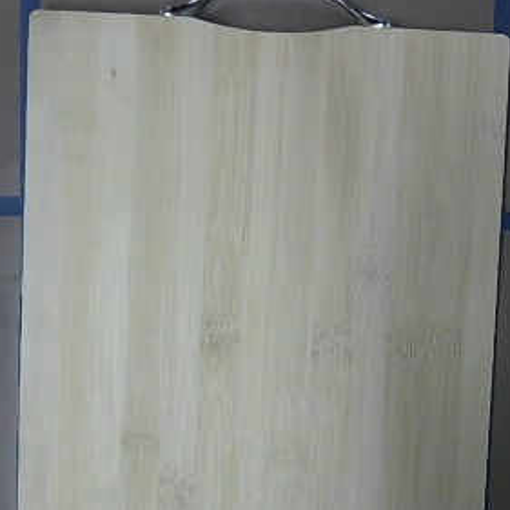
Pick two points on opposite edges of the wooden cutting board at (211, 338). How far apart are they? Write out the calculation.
Physical size ~ 24.2 cm
Edge pixels: (21, 328), (491, 354)
Size in pixels = sqrt((491 - 21)**2 + (354 - 328)**2) = 471 px
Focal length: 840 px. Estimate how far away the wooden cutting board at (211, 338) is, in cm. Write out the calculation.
Distance = focal length * physical size / size in pixels = 840 * 24.2 / 471 = 43.2 cm
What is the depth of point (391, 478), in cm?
44.1
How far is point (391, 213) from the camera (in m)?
0.431
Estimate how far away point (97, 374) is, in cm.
43.4
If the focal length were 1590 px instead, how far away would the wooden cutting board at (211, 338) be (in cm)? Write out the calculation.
Distance = focal length * physical size / size in pixels = 1590 * 24.2 / 471 = 81.7 cm
